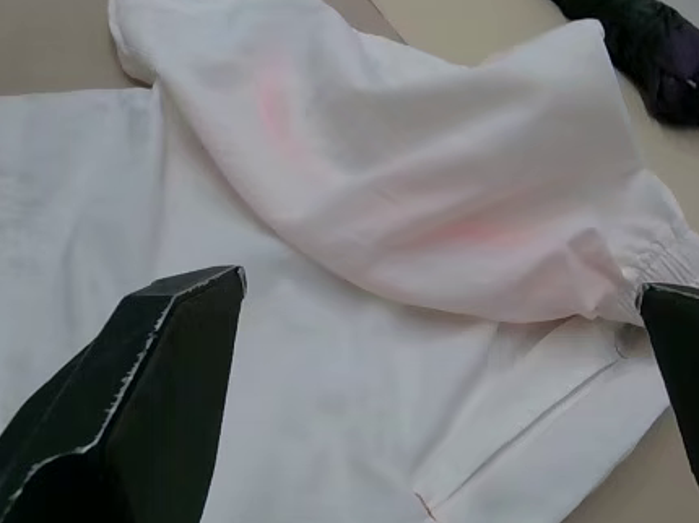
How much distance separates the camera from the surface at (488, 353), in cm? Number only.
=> 27.0
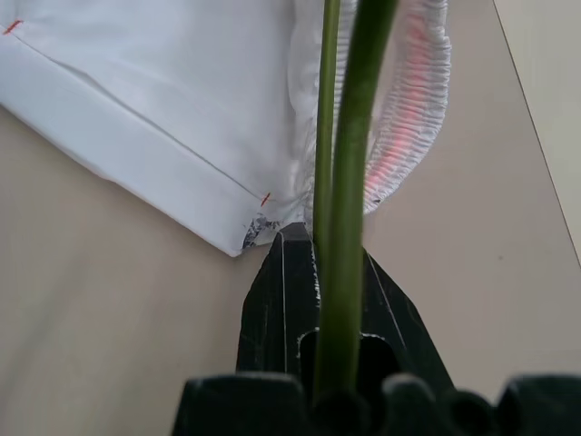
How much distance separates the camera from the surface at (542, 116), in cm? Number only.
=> 28.0
